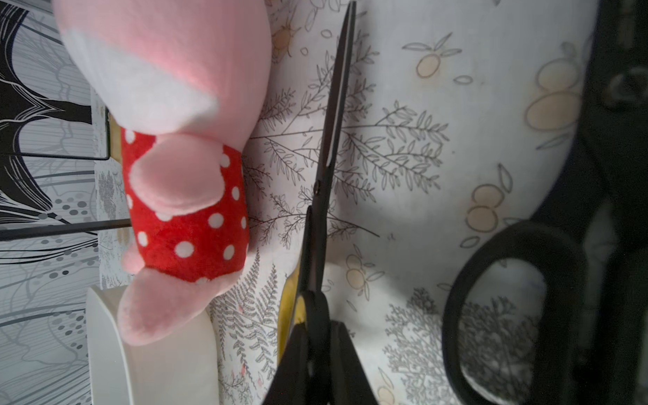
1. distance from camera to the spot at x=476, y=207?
Roughly 8.8 centimetres
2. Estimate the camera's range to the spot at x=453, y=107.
Roughly 9.0 centimetres
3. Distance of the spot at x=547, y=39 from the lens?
Roughly 7.4 centimetres
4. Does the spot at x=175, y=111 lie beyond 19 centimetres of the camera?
No
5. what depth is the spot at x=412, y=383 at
Roughly 10.6 centimetres
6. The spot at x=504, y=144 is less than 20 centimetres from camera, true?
Yes
